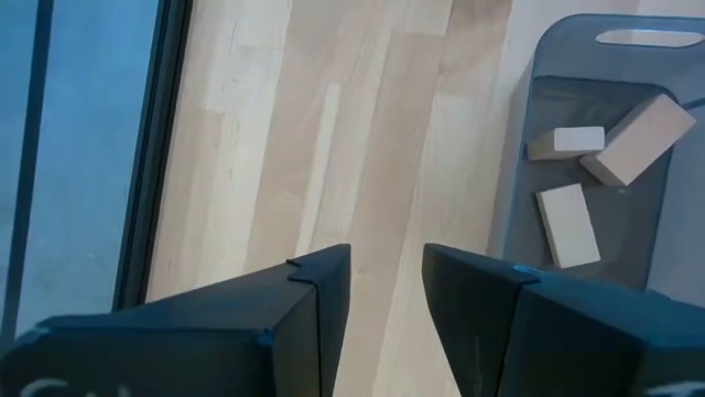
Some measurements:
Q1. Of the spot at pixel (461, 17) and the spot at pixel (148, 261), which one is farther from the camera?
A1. The spot at pixel (148, 261).

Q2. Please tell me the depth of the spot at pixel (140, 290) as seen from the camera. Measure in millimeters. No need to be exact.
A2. Roughly 352 mm.

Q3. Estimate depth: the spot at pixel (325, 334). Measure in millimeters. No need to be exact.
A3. Roughly 71 mm.

